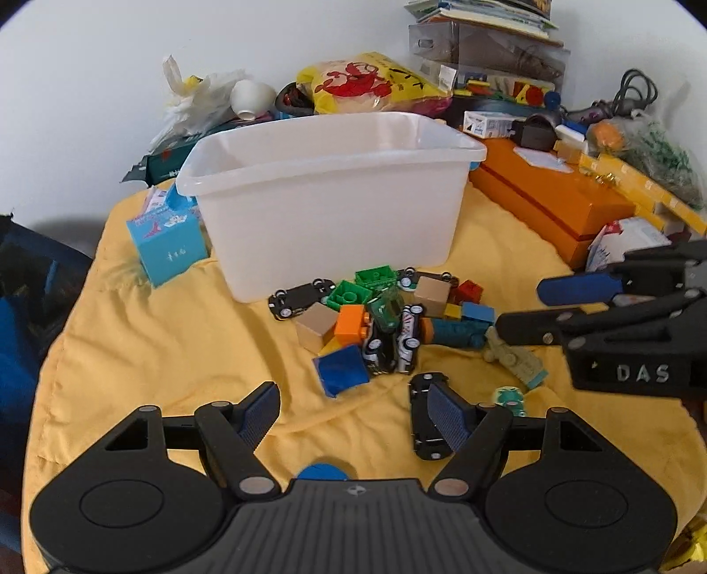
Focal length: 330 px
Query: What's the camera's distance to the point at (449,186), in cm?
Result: Roughly 28 centimetres
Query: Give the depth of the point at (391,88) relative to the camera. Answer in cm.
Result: Roughly 47 centimetres
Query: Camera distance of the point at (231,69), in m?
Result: Roughly 0.55 metres
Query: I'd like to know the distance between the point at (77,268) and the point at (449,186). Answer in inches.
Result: Roughly 31 inches
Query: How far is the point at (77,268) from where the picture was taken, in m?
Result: Roughly 0.57 metres
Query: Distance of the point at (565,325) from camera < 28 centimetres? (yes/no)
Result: Yes
